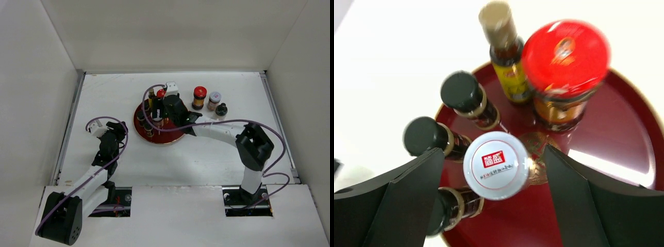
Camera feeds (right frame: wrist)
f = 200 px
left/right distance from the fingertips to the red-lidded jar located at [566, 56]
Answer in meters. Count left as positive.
-0.055
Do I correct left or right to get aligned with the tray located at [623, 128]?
right
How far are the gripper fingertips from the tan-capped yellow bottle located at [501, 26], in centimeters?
9.6
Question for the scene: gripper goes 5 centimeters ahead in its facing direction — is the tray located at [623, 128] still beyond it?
Yes.
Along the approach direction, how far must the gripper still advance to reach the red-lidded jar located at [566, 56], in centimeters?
5.5
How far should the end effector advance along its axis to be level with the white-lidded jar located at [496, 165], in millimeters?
8
